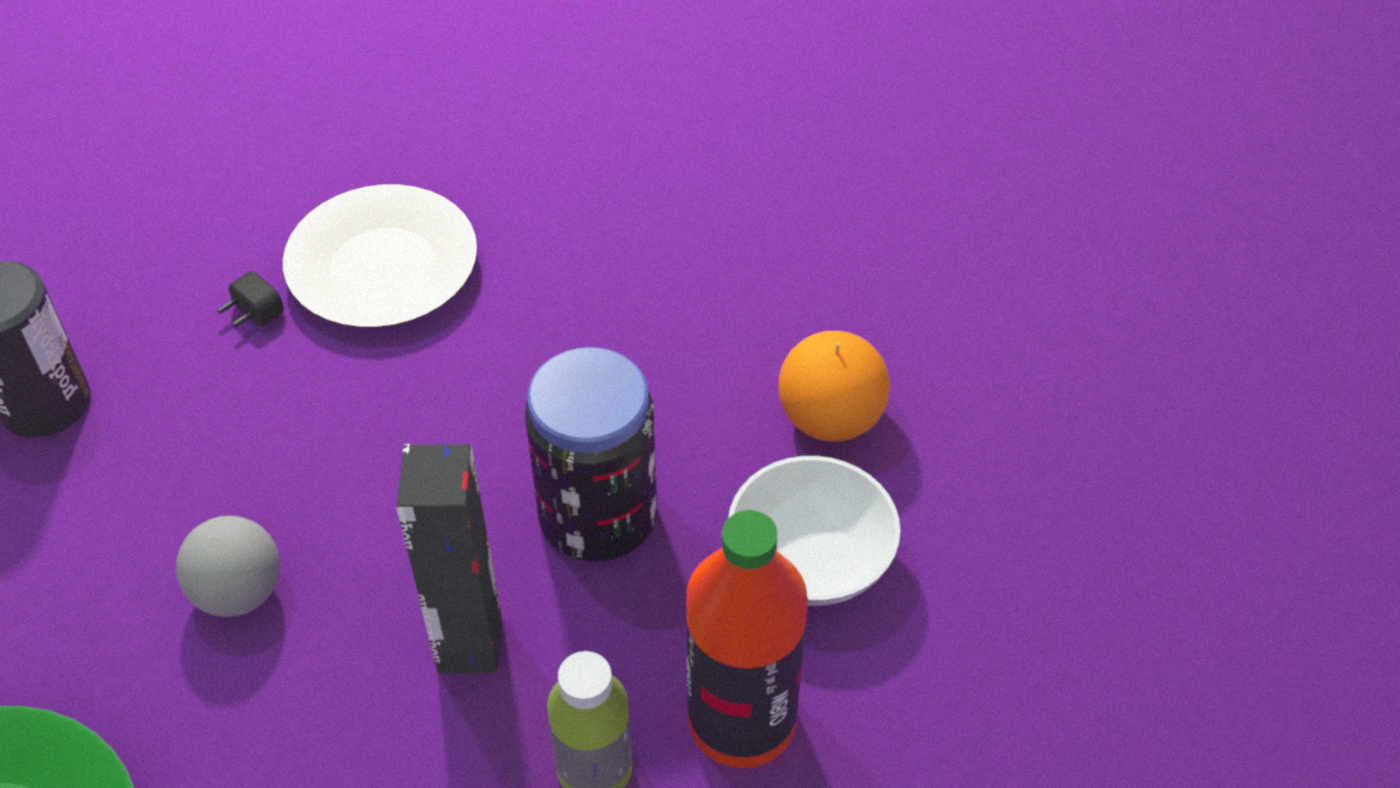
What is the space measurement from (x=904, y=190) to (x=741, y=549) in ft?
1.789

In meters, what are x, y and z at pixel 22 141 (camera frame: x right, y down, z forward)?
(-0.560, -0.209, 1.412)

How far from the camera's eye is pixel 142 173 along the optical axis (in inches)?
54.67

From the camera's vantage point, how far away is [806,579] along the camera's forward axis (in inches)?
45.09

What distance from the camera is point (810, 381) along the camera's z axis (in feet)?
3.848

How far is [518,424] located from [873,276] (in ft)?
0.988

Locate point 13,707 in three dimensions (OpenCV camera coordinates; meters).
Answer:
(-0.429, 0.196, 1.066)

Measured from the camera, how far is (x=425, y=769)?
41.91 inches

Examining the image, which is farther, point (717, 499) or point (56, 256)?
point (56, 256)

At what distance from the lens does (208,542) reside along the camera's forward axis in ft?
3.579

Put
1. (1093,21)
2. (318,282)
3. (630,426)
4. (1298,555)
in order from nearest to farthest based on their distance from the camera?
1. (630,426)
2. (1298,555)
3. (318,282)
4. (1093,21)

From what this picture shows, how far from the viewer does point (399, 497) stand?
958mm

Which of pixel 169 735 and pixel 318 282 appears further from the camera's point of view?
pixel 318 282

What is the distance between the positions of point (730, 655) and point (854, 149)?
579 mm

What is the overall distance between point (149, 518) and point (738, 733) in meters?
0.447

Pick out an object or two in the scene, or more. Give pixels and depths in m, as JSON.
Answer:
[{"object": "bottle", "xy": [590, 725], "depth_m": 0.982}, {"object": "ball", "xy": [228, 566], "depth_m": 1.086}]

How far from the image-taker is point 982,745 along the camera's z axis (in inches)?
42.31

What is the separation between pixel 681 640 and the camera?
112.1 cm
